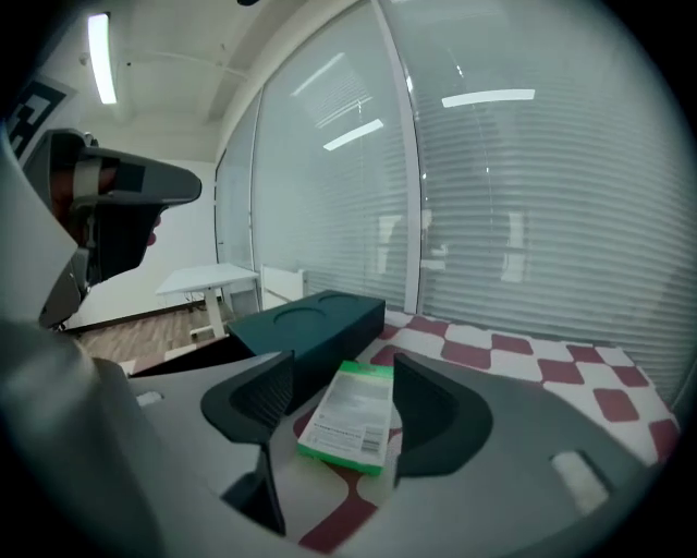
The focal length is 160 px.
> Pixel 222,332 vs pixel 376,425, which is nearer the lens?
pixel 376,425
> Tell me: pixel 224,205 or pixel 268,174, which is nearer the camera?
pixel 268,174
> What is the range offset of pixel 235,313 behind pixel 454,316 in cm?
133.7cm
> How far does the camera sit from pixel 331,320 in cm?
22.7cm
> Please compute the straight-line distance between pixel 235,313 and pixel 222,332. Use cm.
98.4cm
